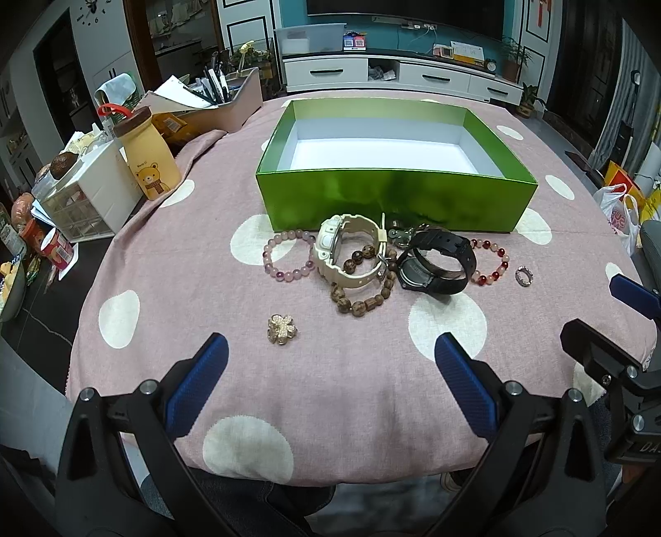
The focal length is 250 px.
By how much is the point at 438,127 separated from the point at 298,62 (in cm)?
161.8

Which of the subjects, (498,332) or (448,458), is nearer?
(448,458)

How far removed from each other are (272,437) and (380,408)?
0.260 ft

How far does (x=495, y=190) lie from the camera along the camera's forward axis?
196 mm

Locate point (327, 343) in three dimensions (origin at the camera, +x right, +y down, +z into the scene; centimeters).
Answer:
(-0.2, 6.2, 18.7)

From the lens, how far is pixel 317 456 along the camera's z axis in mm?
136

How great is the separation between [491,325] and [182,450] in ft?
0.905

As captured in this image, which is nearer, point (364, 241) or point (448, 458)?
point (448, 458)

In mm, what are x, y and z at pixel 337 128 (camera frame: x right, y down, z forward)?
(10, -205, 353)

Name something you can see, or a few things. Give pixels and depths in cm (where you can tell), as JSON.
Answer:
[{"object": "white drawer box", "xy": [89, 192]}, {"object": "black watch", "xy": [438, 264], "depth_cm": 22.3}, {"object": "silver ring", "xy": [524, 276]}, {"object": "pale purple bead bracelet", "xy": [287, 256]}, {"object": "brown wooden bead bracelet", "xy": [364, 295]}, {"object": "yellow bear bottle", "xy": [151, 159], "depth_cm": 27.4}]

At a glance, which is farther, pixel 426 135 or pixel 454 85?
pixel 454 85

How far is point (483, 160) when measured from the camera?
288 millimetres

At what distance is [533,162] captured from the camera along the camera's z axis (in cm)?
34.3

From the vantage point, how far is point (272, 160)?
243 mm

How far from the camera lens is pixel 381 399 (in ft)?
0.520

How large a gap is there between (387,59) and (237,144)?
176.9 cm

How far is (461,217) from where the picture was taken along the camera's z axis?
8.98 inches

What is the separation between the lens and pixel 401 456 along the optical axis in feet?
0.431
